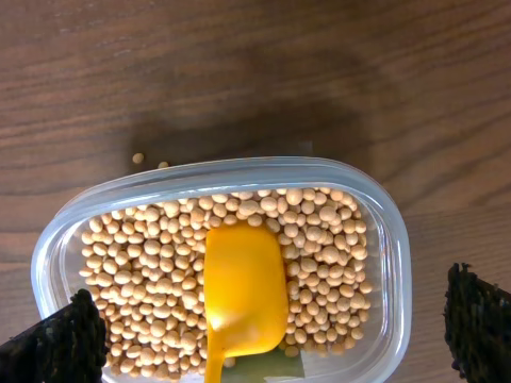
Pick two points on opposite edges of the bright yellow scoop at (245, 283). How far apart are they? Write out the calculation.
Actual span: about 6.0 cm
Edge pixels: (245, 222), (246, 354)
Span in the image = sqrt((246 - 245)^2 + (354 - 222)^2) = 132 px
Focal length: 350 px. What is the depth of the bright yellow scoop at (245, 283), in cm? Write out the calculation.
Depth = focal length * actual span / span in the image = 350 * 6.0 / 132 = 15.9 cm
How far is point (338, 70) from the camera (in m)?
0.20
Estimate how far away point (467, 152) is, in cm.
20.9
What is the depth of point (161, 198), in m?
0.14
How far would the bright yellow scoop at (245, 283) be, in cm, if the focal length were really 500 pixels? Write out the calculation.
Depth = focal length * actual span / span in the image = 500 * 6.0 / 132 = 22.7 cm
